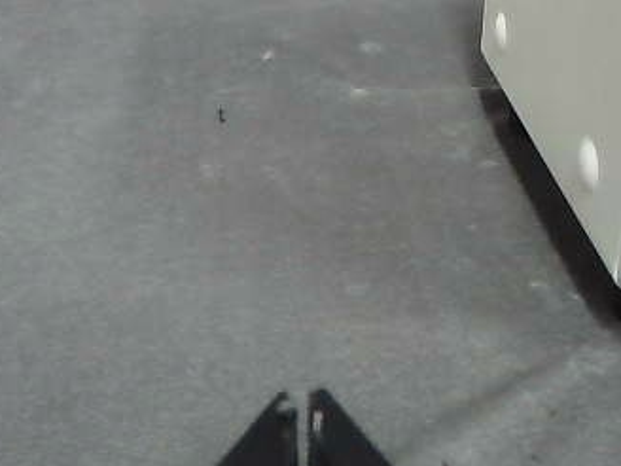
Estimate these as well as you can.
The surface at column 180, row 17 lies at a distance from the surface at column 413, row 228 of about 30.5 centimeters.
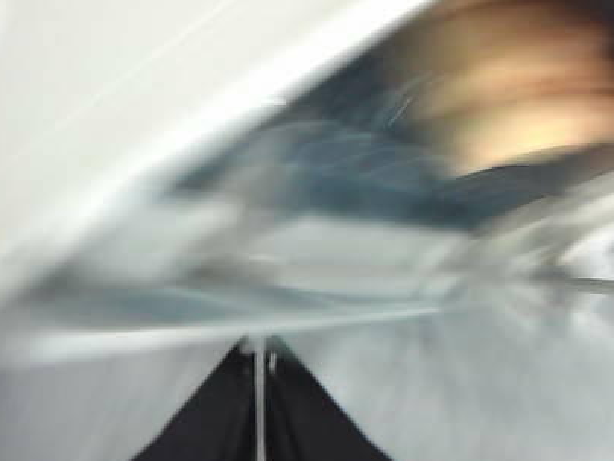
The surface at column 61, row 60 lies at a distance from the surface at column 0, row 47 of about 2.3 centimeters.
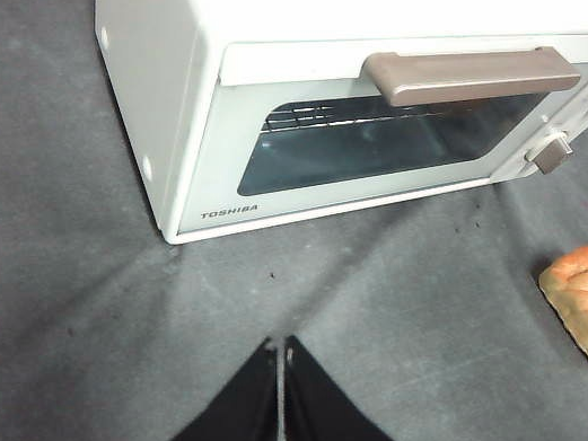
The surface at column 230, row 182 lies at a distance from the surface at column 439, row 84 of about 13.3 centimeters.
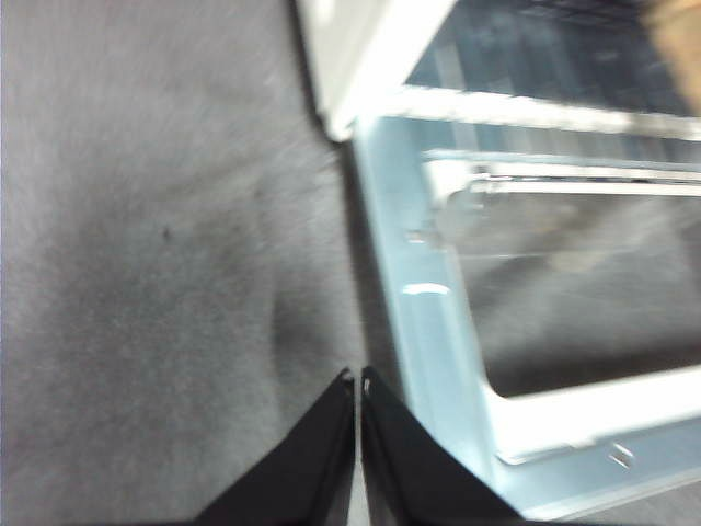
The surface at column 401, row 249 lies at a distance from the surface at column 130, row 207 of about 11.4 centimeters.
